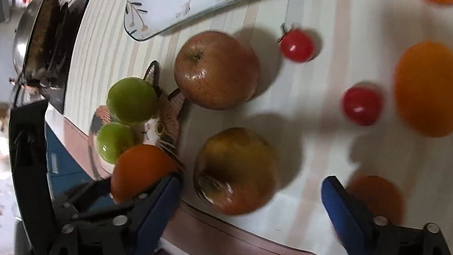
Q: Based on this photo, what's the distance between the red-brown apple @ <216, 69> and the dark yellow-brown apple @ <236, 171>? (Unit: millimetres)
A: 66 millimetres
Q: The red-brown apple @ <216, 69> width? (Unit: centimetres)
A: 6.4 centimetres
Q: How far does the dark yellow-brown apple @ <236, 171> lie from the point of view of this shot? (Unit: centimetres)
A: 12.7 centimetres
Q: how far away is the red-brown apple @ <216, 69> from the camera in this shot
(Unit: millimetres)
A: 129 millimetres
